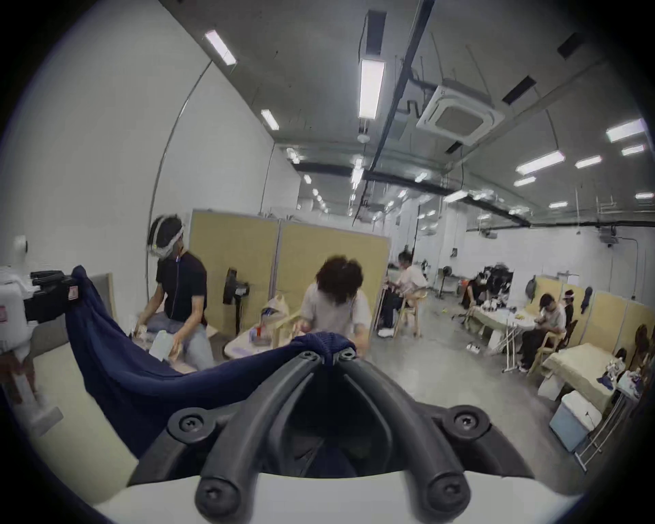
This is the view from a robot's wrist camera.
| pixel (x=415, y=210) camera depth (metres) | 6.55 |
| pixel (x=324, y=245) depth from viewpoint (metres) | 1.69 |
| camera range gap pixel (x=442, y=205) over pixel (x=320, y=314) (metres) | 5.15 |
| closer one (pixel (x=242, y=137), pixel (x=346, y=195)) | pixel (x=242, y=137) |
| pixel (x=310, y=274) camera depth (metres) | 1.74 |
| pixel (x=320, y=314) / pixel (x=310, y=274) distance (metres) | 0.59 |
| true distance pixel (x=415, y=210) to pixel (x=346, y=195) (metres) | 2.60 |
